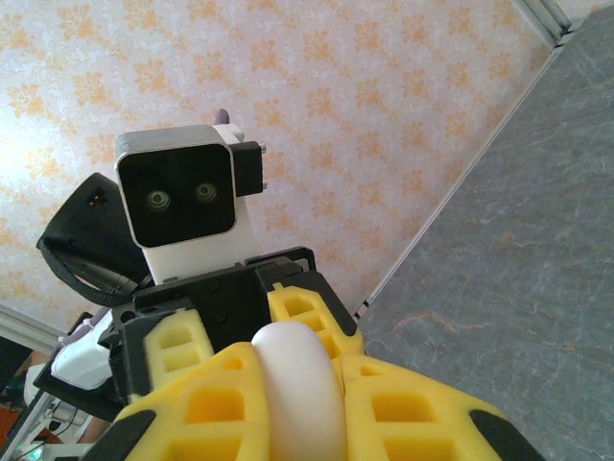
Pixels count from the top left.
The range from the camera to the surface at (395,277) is 68.1 cm.
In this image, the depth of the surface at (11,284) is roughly 63.2 cm.
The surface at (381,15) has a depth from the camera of 66.1 cm.
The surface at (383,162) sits 73.1 cm from the camera.
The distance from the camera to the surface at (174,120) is 62.6 cm.
